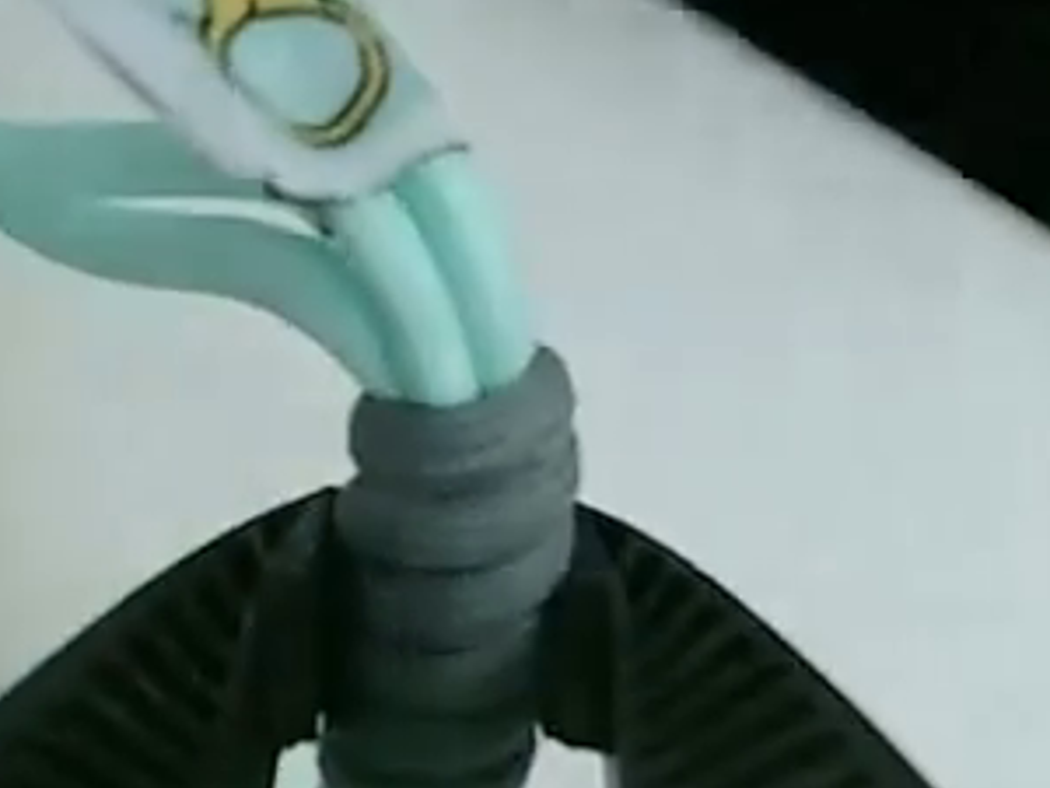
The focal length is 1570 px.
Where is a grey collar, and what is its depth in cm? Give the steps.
Pixel: (453, 453)
Opposite edges: (343, 584), (550, 595)
Span in pixels = √((550 - 343)² + (595 - 584)²) = 207 px
Physical span ≈ 1.7 cm
Distance = focal length · physical span / span in pixels = 1570 · 1.7 / 207 = 12.9 cm
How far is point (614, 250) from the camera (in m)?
0.414
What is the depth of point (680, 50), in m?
0.439
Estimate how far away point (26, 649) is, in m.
0.348
